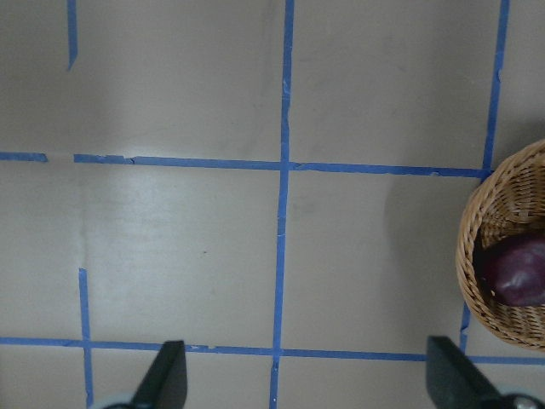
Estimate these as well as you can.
The planar move that aligns the end effector with the basket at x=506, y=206 is 0.25 metres to the right and 0.02 metres up.
The remaining forward travel before the fingers are even with the basket is 0.30 metres.
